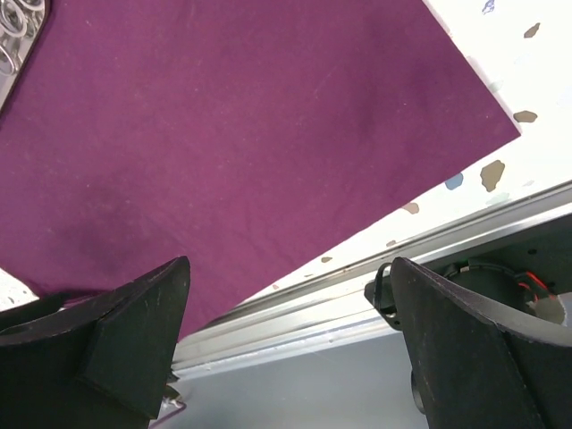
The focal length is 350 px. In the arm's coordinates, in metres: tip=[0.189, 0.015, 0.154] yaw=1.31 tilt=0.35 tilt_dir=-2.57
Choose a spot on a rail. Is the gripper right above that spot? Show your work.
Rail: at (357, 299)
Going straight down, the gripper lands at: (343, 130)
Gap right in the picture ≈ 0.031 m
Gap up in the picture ≈ -0.187 m
Picture right, in the arm's axes = (cos(yaw), sin(yaw)) = (cos(1.31), sin(1.31)) = (0.258, 0.966)
Picture up, in the arm's axes = (-sin(yaw), cos(yaw)) = (-0.966, 0.258)
Move = gap right * picture right + gap up * picture up = 0.031 * (0.258, 0.966) + (-0.187) * (-0.966, 0.258) = (0.189, -0.018) m
Target = tip + move = (0.189, 0.015) + (0.189, -0.018) = (0.378, -0.003) m
Distance to move = sqrt(0.189^2 + (-0.018)^2) = 0.190 m
Lined up (within 0.02 m)? 0.190 >= 0.02, so no
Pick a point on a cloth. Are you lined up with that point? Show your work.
Cloth: at (223, 135)
Going straight down, the gripper lands at: (343, 130)
Gap right in the picture ≈ -0.098 m
Gap up in the picture ≈ -0.014 m
Picture right, in the arm's axes = (cos(yaw), sin(yaw)) = (cos(1.31), sin(1.31)) = (0.258, 0.966)
Picture up, in the arm's axes = (-sin(yaw), cos(yaw)) = (-0.966, 0.258)
Move = gap right * picture right + gap up * picture up = -0.098 * (0.258, 0.966) + (-0.014) * (-0.966, 0.258) = (-0.012, -0.098) m
Target = tip + move = (0.189, 0.015) + (-0.012, -0.098) = (0.177, -0.083) m
Distance to move = sqrt((-0.012)^2 + (-0.098)^2) = 0.099 m
Lined up (within 0.02 m)? 0.099 >= 0.02, so no
